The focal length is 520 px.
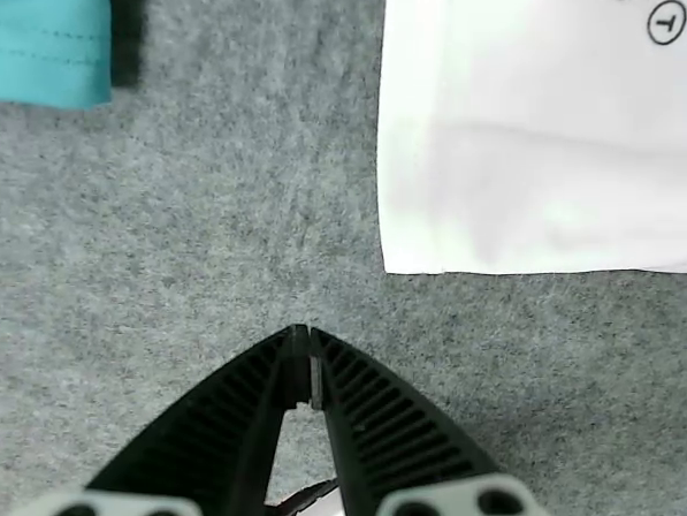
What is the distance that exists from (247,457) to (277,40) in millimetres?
120

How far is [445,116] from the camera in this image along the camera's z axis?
0.167m

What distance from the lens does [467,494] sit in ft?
0.247

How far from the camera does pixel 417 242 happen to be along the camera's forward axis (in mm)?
187

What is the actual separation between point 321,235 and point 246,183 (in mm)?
32

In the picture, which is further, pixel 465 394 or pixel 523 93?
pixel 465 394

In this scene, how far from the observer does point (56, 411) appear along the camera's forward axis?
224 millimetres

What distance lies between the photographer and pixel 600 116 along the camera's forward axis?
16.9 cm

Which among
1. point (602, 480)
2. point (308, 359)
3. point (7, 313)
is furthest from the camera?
point (602, 480)

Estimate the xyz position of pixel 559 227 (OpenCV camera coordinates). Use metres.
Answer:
(0.075, -0.011, 0.186)

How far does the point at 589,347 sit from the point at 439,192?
9.4 centimetres

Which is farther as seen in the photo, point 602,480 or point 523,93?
point 602,480

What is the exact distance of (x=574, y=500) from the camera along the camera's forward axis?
252 millimetres

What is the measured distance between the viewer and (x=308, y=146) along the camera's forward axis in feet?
0.560

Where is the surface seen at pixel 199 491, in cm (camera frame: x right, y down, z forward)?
(-2.2, 3.5, 7.9)

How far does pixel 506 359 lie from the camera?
0.214 m

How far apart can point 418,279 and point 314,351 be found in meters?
0.084

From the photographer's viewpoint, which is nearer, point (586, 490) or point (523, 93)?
point (523, 93)

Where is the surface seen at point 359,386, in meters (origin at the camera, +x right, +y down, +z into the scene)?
(0.003, 0.026, 0.107)

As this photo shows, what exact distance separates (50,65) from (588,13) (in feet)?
0.497

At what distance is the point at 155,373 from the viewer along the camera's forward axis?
21.5 cm

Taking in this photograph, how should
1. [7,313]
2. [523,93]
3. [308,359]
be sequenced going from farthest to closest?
[7,313]
[523,93]
[308,359]

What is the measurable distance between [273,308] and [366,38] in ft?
0.332
